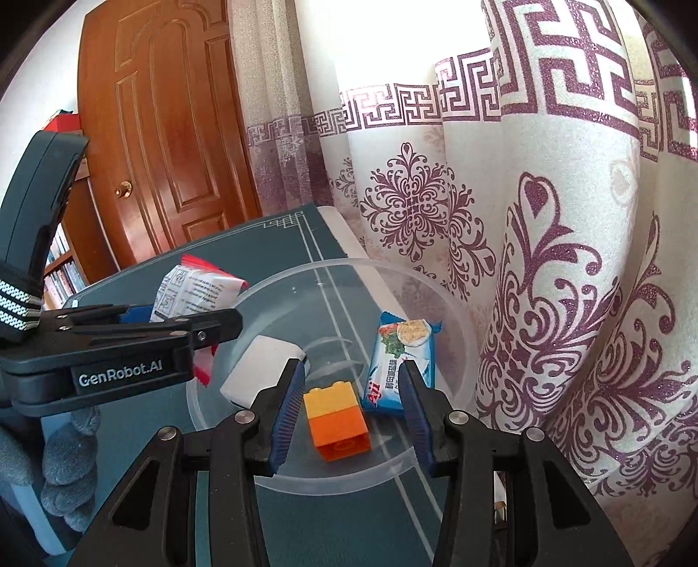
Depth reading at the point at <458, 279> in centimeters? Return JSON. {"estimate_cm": 21.5}
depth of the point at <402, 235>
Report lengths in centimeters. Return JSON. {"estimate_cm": 30.9}
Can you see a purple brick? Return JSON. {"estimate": false}
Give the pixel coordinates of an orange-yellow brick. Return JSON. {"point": [336, 418]}
